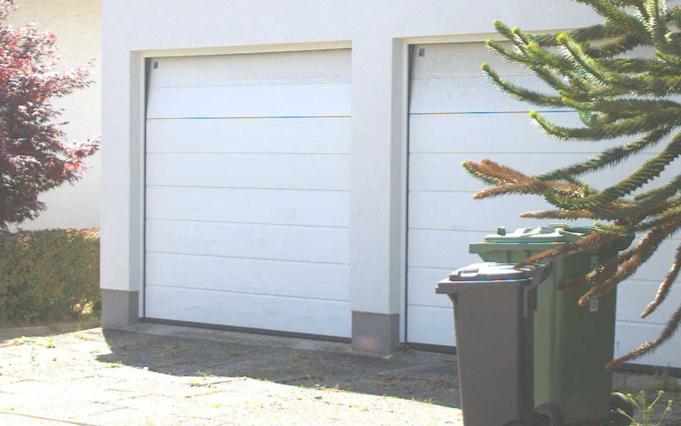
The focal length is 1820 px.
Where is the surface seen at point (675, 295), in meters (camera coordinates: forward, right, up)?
(9.22, 1.69, -0.41)

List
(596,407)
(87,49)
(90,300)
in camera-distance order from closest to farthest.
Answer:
(596,407) < (90,300) < (87,49)

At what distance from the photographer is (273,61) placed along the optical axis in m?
13.6

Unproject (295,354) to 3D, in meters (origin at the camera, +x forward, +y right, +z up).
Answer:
(12.92, -0.32, -1.00)

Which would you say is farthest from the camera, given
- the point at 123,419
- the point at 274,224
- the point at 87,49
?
the point at 87,49

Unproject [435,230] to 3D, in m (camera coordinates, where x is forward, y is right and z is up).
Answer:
(12.49, 0.65, -0.12)

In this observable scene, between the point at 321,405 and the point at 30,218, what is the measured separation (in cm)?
737

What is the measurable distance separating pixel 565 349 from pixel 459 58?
3689mm

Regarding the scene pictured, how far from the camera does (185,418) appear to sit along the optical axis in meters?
10.3

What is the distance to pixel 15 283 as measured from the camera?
1646 cm

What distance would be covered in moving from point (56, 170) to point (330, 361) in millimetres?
5802

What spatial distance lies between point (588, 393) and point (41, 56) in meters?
10.2

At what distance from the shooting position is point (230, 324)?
45.5 ft

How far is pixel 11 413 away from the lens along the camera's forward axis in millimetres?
10603

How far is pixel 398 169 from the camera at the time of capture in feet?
41.2

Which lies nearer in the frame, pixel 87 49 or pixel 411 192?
pixel 411 192

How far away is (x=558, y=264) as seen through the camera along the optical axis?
8340 mm

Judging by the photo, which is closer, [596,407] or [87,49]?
[596,407]

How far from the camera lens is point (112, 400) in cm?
1099

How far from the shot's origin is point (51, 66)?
2151cm

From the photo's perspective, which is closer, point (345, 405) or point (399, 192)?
point (345, 405)

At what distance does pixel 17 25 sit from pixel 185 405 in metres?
7.89

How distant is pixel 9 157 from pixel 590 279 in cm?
923
